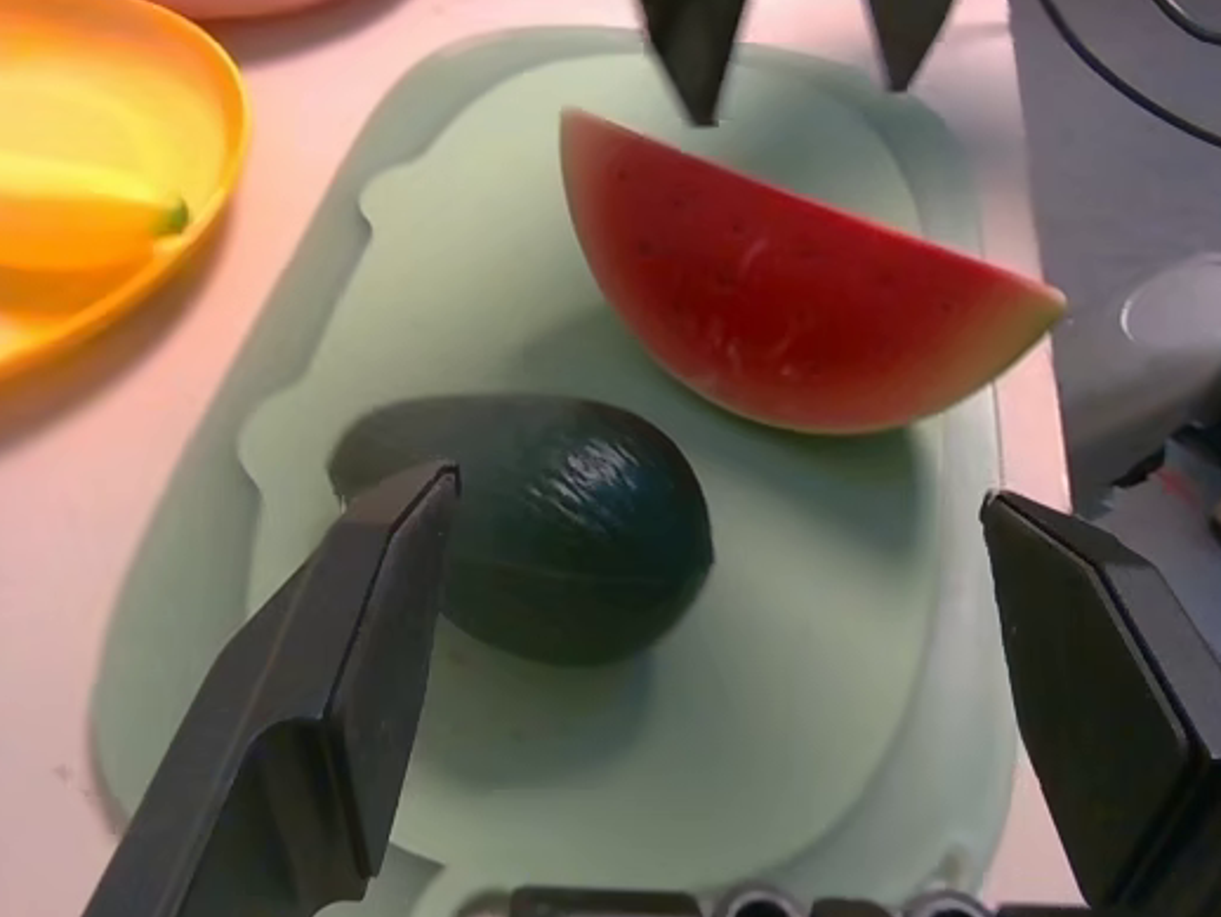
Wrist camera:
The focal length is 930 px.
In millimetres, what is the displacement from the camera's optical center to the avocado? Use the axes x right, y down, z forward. (-10, 12, 173)
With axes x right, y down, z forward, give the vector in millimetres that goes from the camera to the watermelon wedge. (41, -34, 219)
